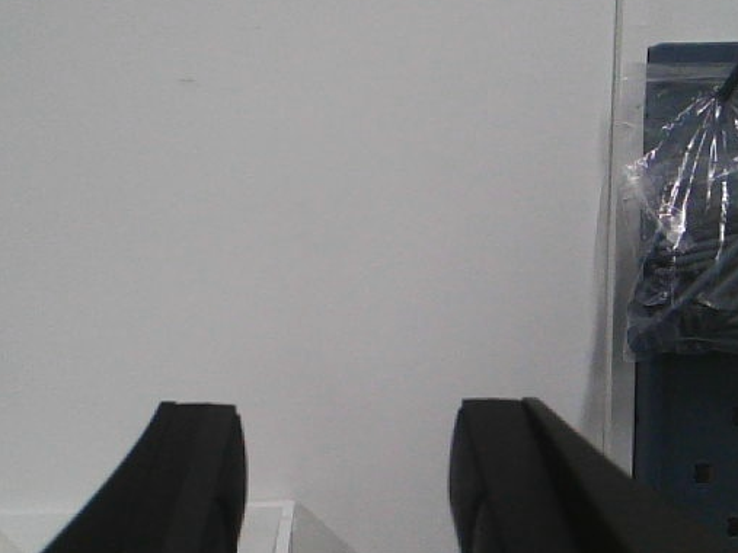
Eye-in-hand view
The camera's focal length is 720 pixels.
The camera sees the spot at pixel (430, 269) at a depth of 70.6 centimetres.
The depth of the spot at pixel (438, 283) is 70.8 centimetres.
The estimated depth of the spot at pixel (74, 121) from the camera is 66.8 centimetres.
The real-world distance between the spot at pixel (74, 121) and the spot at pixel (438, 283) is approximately 37.8 centimetres.
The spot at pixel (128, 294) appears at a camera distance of 69.5 centimetres.
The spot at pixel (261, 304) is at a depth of 70.3 centimetres.
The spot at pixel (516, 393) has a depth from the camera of 72.8 centimetres.
